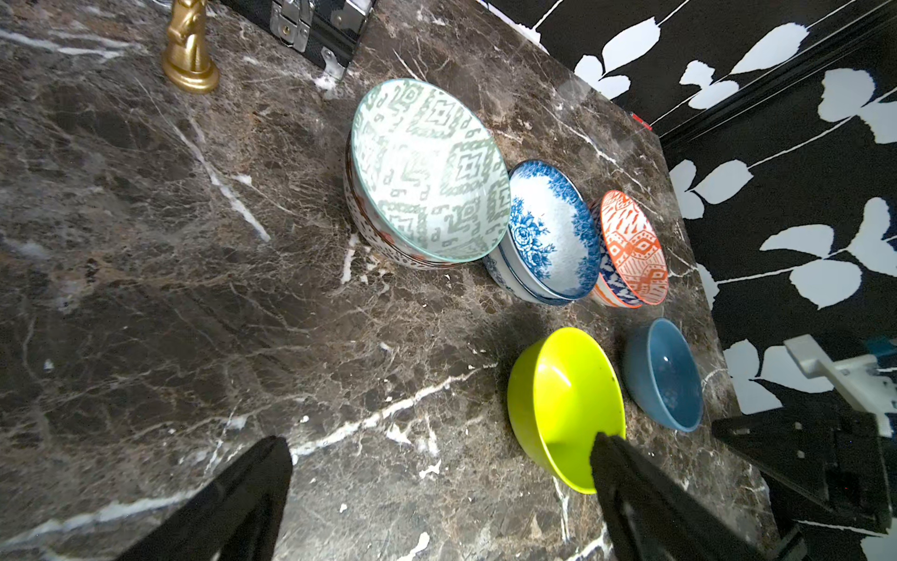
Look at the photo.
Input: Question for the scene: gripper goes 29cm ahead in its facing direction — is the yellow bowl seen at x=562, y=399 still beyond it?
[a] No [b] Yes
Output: a
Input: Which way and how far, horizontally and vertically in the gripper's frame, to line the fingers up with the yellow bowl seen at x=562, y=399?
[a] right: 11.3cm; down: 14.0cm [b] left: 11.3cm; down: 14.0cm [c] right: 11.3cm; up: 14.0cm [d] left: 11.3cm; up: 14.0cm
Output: a
